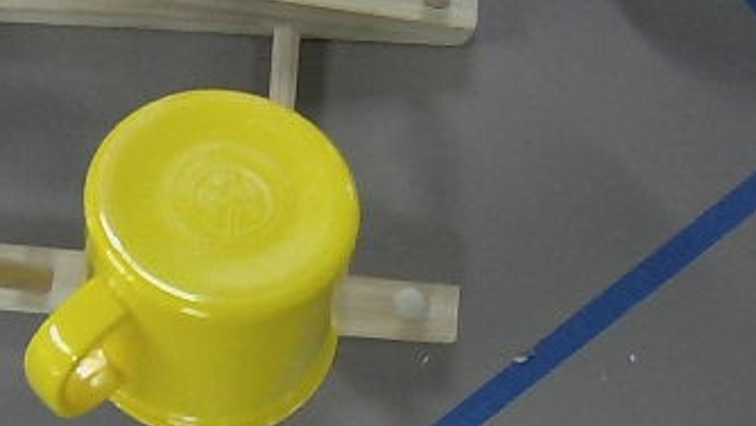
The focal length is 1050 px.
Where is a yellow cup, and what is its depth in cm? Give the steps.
Location: (222, 211)
Edges: (90, 242), (333, 287)
Span in pixels = sqrt((333 - 90)^2 + (287 - 242)^2) = 247 px
Physical span ≈ 5.7 cm
Depth = focal length * physical span / span in pixels = 1050 * 5.7 / 247 = 24.2 cm
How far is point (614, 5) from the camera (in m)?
0.347
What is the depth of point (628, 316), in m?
0.343
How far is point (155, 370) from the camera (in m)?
0.268
